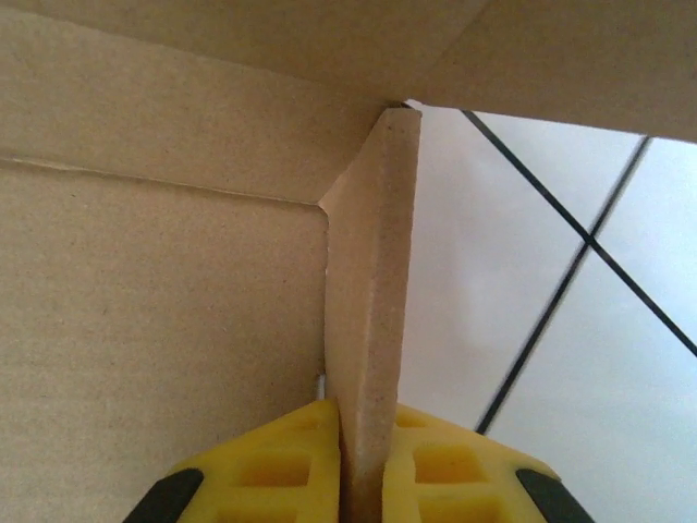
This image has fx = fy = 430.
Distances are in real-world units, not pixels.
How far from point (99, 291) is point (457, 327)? around 99 millimetres
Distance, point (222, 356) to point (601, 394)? around 127 millimetres
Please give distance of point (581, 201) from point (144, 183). around 150 millimetres
